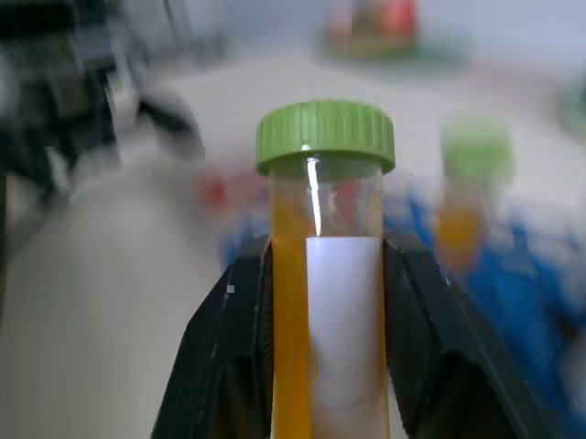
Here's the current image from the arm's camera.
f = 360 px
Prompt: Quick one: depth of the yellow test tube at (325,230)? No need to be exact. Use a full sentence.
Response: Seen from the camera, the yellow test tube at (325,230) lies at a depth of 3 in.

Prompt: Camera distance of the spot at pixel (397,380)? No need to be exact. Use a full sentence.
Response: Along the camera's viewing axis, the spot at pixel (397,380) is 3 in out.

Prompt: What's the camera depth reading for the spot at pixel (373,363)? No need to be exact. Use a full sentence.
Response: Seen from the camera, the spot at pixel (373,363) lies at a depth of 3 in.

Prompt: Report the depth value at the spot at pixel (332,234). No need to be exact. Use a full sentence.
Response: The spot at pixel (332,234) is at a depth of 3 in.

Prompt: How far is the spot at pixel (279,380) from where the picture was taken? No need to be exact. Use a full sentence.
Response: As far as I can tell, the spot at pixel (279,380) is 3 in from the camera.

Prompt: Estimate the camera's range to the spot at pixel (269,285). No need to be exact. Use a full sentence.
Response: Looking through the camera, the spot at pixel (269,285) is about 3 in away.

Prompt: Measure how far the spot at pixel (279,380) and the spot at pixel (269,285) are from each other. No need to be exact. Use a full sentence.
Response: The 3D distance between the spot at pixel (279,380) and the spot at pixel (269,285) comes to 1 in.

